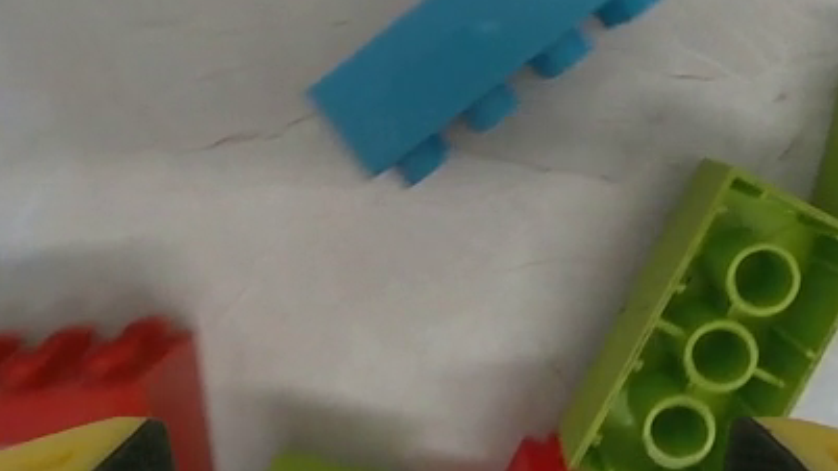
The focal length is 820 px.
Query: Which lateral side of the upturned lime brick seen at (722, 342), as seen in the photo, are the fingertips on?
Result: left
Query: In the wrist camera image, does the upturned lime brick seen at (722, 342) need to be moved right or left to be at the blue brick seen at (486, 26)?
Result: left
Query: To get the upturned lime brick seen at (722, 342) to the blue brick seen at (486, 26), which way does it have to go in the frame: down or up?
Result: up
